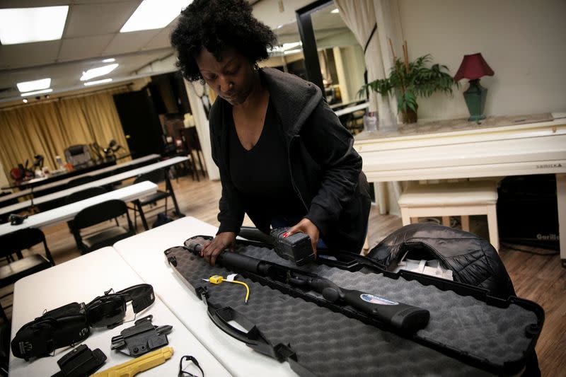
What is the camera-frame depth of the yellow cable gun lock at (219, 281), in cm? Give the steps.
Opposite edges: (202, 279), (247, 302)
Physical size across the view ≈ 17.7 cm
Size in the image = √((247 − 202)² + (302 − 279)²) = 51 px
Focal length ≈ 360 px
Distance = focal length × physical size / size in the image = 360 × 17.7 / 51 = 124.9 cm
